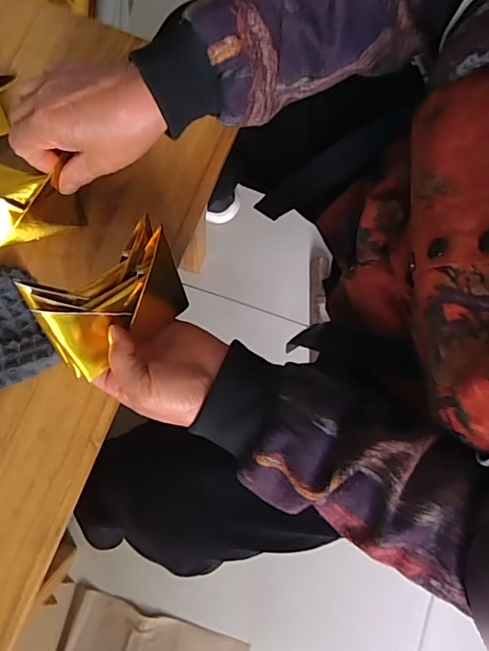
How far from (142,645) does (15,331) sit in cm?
62.7

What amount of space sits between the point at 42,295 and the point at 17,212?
104mm

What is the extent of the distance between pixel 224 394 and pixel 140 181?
0.714 ft

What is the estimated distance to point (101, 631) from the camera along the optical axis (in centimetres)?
75.8

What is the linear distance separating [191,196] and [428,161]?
0.203 meters

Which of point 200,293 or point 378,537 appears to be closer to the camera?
point 378,537

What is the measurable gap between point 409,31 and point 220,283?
0.589 meters

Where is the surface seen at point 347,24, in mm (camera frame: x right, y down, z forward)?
(66, -196, 319)

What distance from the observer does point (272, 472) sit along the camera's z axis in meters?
0.319

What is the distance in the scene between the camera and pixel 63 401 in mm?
382

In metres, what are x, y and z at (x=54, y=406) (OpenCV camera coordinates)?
(-0.154, 0.065, 0.381)

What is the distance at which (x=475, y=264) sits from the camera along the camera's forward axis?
0.256 metres

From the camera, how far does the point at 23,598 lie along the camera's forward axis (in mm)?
361

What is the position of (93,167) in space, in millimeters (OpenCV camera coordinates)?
(-112, -117, 346)

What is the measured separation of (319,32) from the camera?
0.318 meters

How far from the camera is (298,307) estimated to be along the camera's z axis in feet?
2.881

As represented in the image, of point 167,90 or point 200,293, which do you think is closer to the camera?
point 167,90

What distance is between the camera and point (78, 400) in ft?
1.251

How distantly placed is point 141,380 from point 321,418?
118 mm

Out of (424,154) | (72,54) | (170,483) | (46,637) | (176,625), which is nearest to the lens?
(424,154)

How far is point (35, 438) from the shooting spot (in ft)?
1.236

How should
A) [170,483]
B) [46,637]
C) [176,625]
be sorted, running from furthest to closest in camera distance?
[176,625]
[46,637]
[170,483]
